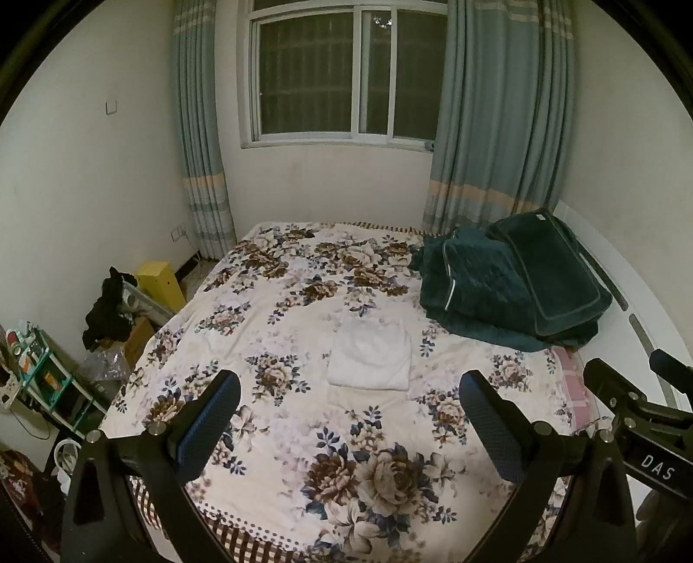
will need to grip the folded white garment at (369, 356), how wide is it About 10.2 inches, judging by the image.
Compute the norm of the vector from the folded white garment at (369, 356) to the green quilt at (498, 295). My estimate is 22.0 inches.
